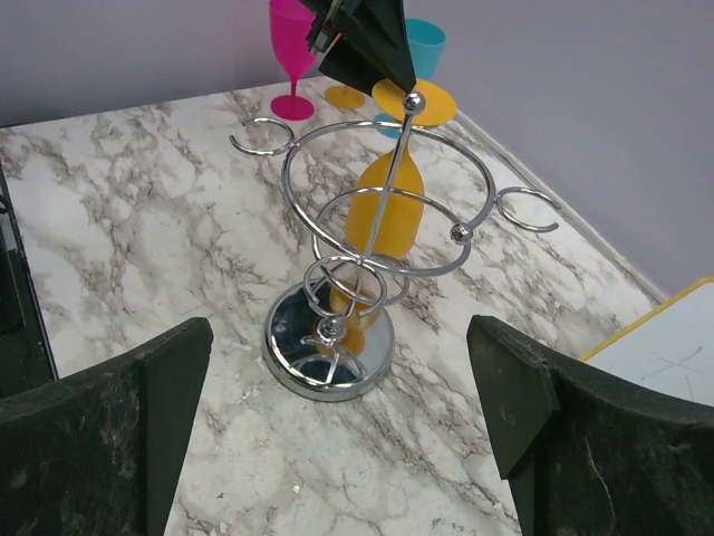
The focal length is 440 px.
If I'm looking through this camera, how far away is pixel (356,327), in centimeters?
48.6 centimeters.
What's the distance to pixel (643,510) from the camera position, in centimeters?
6.5 centimeters or so.
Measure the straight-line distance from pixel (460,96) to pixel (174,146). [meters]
They're about 0.538 meters apart.
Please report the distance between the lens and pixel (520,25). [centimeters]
69.9 centimeters, roughly.
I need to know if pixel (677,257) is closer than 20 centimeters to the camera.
Nope.
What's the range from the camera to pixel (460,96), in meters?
Approximately 0.854 meters.
